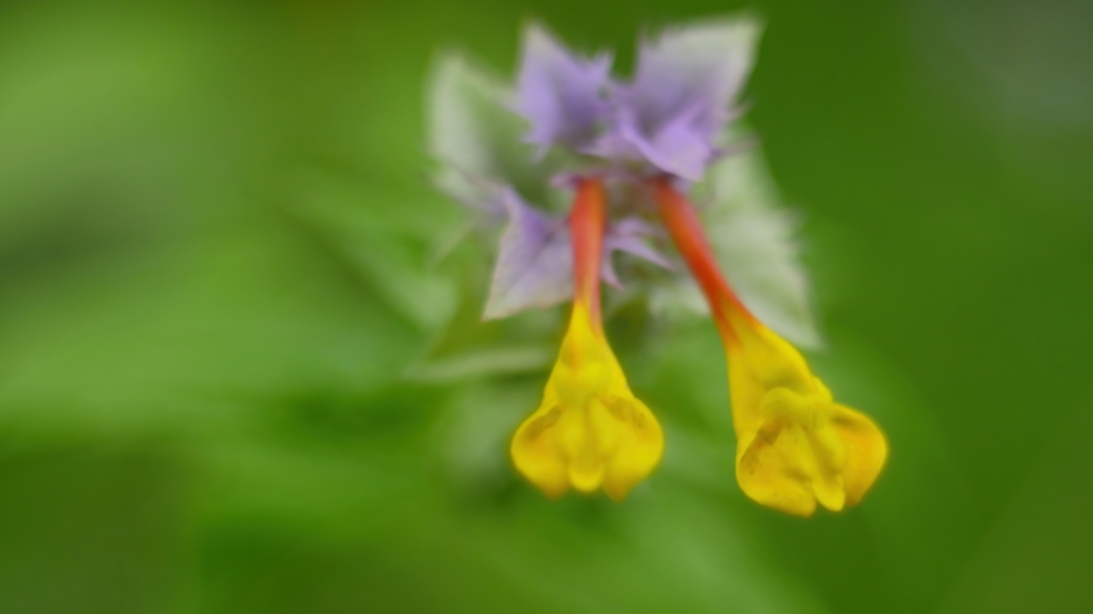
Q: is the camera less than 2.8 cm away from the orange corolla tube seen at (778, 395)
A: No.
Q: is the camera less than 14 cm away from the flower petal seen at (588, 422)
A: Yes.
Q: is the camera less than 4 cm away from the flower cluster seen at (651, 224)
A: No.
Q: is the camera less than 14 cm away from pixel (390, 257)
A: Yes.
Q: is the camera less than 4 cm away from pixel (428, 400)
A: No.
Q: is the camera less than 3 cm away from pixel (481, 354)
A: No.
